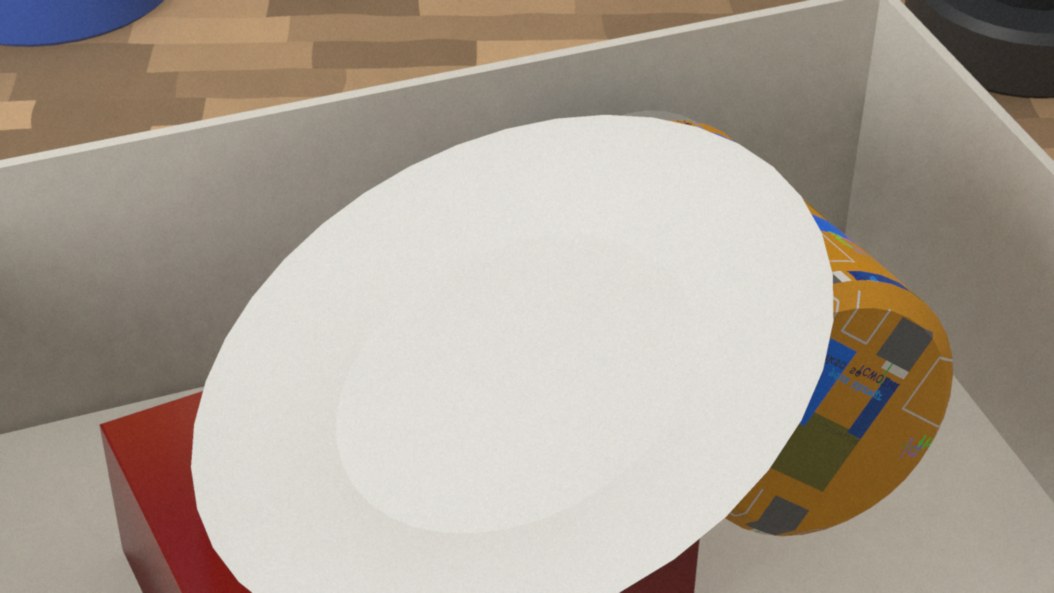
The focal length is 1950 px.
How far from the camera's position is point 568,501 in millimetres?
543

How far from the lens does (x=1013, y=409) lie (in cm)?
70.5

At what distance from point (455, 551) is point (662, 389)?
76mm

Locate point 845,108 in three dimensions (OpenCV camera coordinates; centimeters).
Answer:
(12.5, -7.3, 76.1)

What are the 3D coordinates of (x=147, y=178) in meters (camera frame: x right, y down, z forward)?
(-0.130, -0.040, 0.665)

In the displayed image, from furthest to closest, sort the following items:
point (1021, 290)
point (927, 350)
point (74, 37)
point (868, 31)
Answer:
point (74, 37) > point (868, 31) > point (1021, 290) > point (927, 350)

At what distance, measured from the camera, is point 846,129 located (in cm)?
76.8

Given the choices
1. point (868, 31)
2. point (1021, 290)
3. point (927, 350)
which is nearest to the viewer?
point (927, 350)

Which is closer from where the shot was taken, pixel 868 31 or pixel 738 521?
pixel 738 521

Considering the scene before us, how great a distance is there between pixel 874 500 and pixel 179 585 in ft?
0.701

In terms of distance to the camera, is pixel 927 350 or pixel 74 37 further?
pixel 74 37

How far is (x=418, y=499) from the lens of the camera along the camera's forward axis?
22.17 inches

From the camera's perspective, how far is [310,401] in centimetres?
60.2

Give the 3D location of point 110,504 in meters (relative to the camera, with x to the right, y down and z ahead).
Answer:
(-0.147, 0.073, 0.687)

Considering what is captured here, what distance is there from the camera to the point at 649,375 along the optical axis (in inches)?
22.22

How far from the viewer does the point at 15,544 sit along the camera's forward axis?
67.2 cm

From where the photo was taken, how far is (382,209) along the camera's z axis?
643 mm

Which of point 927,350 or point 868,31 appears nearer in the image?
point 927,350

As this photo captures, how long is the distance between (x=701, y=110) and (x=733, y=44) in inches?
1.16

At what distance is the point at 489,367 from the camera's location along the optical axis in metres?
0.589

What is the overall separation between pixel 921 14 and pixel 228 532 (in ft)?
1.546

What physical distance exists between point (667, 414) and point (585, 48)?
193 millimetres

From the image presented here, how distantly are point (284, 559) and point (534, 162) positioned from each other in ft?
0.526
